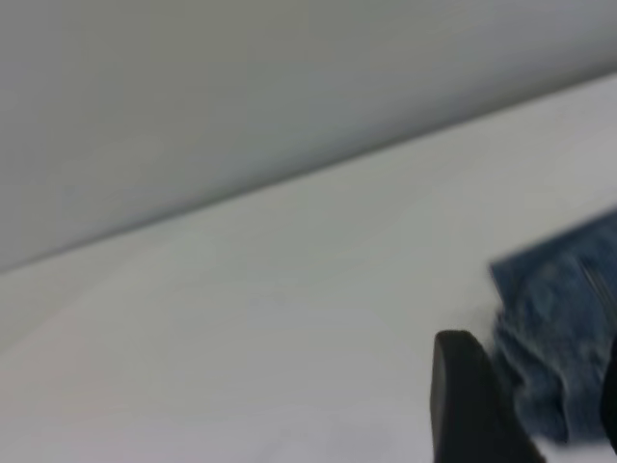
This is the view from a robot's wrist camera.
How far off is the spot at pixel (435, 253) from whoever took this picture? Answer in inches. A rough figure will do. Looks like 24 inches.
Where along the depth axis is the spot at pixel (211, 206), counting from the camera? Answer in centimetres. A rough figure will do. Maybe 73 centimetres.
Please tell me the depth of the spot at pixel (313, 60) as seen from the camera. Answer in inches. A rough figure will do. 24 inches, roughly.
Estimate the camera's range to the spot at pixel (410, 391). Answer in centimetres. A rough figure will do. Around 52 centimetres.
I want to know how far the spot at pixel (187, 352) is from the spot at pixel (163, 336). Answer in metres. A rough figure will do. Around 0.04 metres.
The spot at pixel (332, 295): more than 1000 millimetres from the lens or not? No
